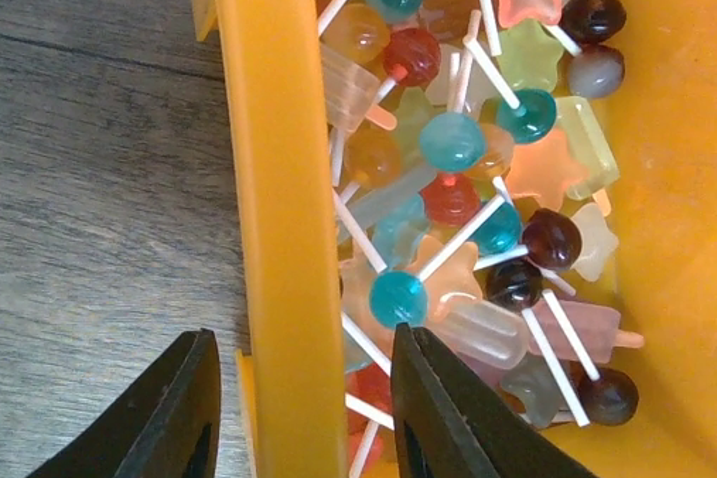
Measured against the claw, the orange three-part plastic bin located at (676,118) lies right.
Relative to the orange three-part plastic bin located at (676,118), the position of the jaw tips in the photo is lower.
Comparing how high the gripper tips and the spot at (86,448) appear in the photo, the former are higher.
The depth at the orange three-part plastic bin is 13.0 cm.
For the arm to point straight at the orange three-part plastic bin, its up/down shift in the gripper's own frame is 2.6 cm up.
